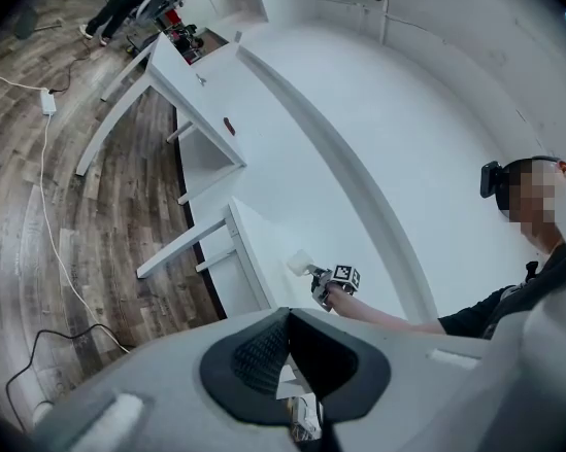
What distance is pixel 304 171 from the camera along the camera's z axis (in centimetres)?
115.3

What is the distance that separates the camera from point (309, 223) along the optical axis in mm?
1075

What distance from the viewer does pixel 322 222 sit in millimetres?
1057

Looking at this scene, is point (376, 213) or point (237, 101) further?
point (237, 101)

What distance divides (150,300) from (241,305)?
24.24 inches

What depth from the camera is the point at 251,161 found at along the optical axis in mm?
1275

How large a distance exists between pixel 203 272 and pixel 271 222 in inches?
27.68

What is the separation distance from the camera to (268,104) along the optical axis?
1.368m

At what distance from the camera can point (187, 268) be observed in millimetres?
1054

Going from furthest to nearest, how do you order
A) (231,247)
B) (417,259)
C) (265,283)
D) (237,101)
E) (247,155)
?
(237,101) > (247,155) > (231,247) > (417,259) > (265,283)

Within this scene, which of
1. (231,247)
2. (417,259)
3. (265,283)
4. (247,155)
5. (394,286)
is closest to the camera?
(265,283)

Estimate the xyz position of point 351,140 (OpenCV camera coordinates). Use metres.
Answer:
(0.469, -0.599, 0.963)

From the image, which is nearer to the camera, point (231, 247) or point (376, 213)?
point (376, 213)

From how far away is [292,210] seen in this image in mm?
1120

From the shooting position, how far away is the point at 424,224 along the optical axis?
0.761 metres

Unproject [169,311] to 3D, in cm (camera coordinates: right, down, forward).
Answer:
(-68.0, 50.5, 74.1)

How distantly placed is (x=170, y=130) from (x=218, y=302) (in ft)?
7.045

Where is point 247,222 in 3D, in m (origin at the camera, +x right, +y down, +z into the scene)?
(-0.136, -0.013, 0.600)

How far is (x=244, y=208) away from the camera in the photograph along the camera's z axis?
0.650 m

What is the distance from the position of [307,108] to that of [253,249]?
4.427 feet

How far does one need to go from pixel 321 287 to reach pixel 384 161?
927mm

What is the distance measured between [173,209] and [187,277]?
2.032ft

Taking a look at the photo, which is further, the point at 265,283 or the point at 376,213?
the point at 376,213
